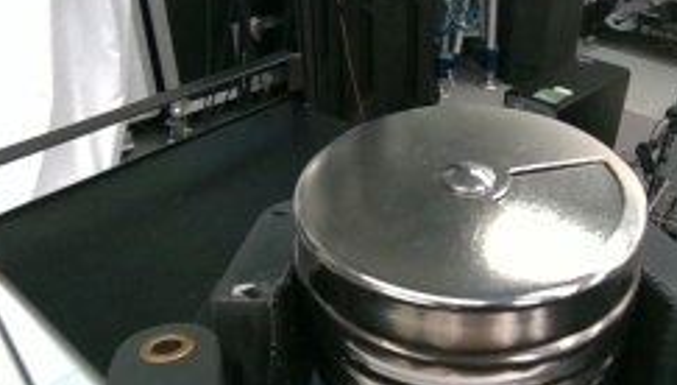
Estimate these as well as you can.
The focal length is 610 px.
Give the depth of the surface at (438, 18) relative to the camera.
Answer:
2.121 m
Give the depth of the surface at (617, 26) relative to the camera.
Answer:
2.681 m
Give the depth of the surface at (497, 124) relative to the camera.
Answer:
0.084 m
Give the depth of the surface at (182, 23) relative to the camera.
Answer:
1.907 m
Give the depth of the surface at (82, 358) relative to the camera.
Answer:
0.230 m
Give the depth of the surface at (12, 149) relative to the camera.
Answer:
0.298 m
